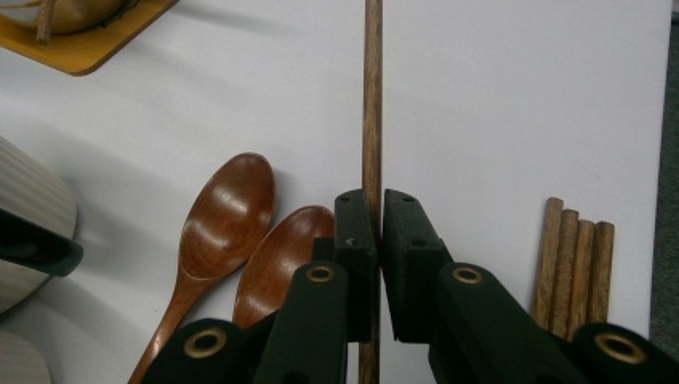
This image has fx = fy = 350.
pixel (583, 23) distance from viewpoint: 24.2 cm
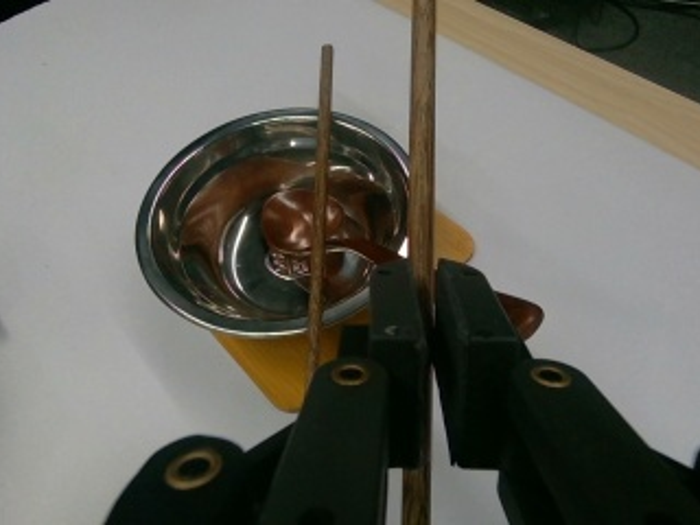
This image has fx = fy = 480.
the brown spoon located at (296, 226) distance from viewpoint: 26.1 cm
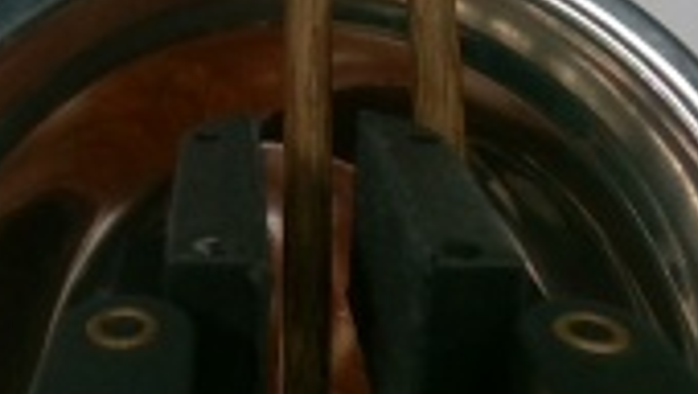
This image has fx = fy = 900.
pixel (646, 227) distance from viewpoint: 13.6 cm
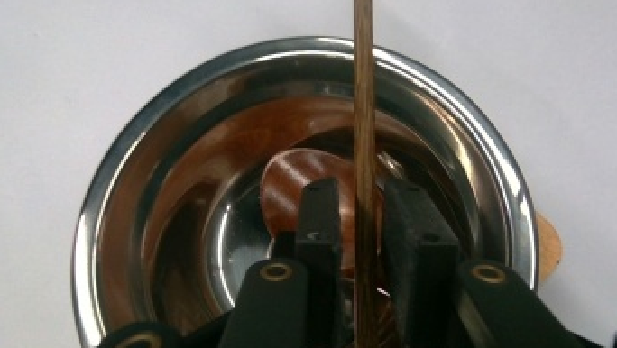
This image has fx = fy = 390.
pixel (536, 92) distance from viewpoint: 18.4 cm
